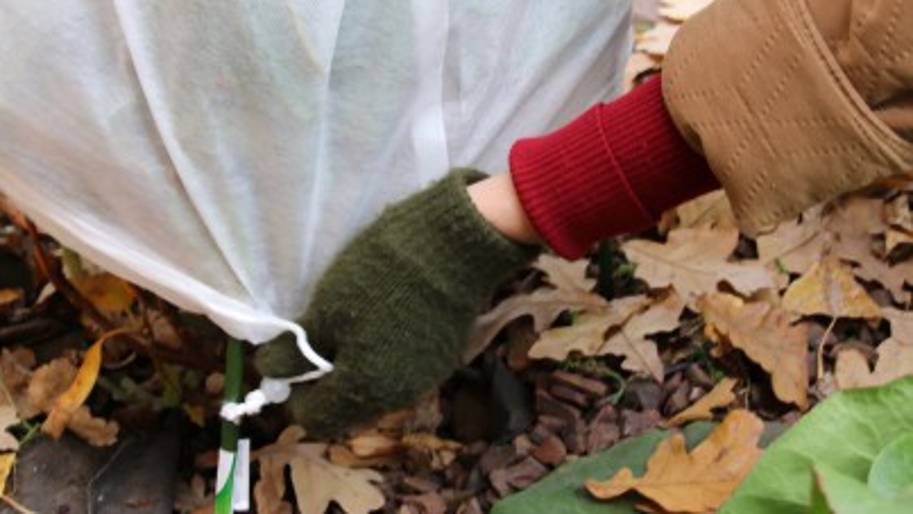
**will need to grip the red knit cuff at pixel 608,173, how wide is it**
0.07 meters

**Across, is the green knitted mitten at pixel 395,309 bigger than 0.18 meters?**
No

